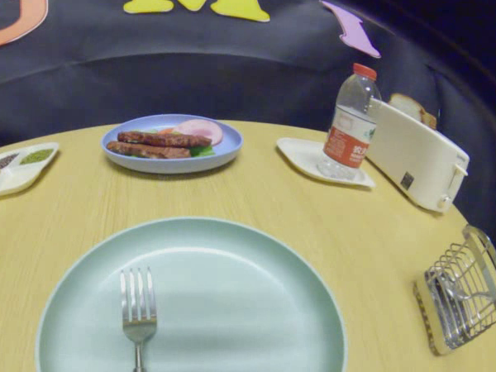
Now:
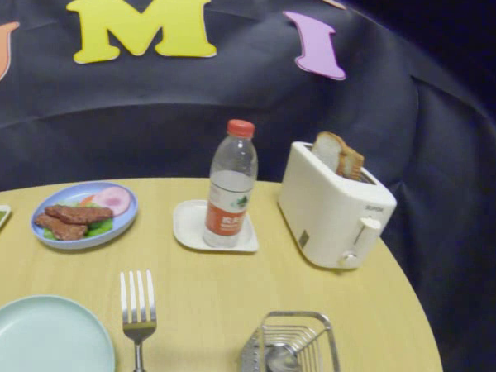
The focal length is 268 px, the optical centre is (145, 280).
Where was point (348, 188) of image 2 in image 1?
[442, 138]
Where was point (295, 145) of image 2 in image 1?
[376, 101]
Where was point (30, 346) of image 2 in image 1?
[168, 305]
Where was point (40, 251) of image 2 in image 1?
[122, 179]
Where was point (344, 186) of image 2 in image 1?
[439, 136]
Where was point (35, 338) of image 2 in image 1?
[175, 290]
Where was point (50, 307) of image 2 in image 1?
[188, 238]
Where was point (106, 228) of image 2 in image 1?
[209, 155]
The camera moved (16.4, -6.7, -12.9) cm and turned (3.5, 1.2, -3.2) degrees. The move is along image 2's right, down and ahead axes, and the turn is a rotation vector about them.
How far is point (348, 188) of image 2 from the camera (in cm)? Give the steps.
In image 1: (442, 138)
Lens distortion: too large to triangulate
Depth ≈ 25.0 cm
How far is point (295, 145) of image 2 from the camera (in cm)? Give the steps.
In image 1: (376, 101)
Lens distortion: too large to triangulate
Depth ≈ 35.9 cm
